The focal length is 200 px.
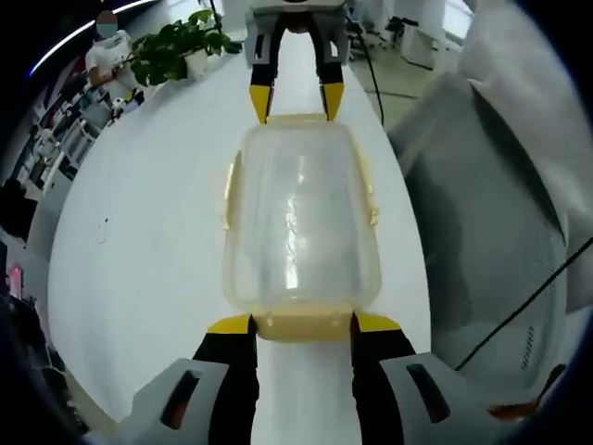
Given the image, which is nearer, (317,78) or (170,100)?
(317,78)

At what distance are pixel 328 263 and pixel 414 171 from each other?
0.728 feet

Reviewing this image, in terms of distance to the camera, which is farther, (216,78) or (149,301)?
(216,78)

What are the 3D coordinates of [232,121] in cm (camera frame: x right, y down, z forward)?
(-14.0, -20.5, 34.4)

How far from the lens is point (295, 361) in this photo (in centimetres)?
18.0

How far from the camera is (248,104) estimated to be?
0.367m

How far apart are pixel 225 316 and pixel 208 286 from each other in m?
0.044

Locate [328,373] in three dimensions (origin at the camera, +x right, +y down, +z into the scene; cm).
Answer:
(3.0, 16.8, 17.2)

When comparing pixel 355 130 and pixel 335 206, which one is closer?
pixel 335 206

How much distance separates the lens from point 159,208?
10.73 inches

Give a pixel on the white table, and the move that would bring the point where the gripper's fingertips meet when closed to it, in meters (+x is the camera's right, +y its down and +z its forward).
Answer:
(139, 242), offset (-0.272, -0.018, 0.125)

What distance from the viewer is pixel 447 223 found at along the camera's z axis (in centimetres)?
21.9

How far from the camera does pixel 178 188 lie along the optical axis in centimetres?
28.5

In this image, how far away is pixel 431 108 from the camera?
0.217 m

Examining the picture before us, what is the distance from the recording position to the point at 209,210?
10.34 inches

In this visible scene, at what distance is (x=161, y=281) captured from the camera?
0.223m

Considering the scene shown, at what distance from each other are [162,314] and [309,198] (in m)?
0.256

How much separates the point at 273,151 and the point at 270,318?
0.188m

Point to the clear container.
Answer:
[301, 218]
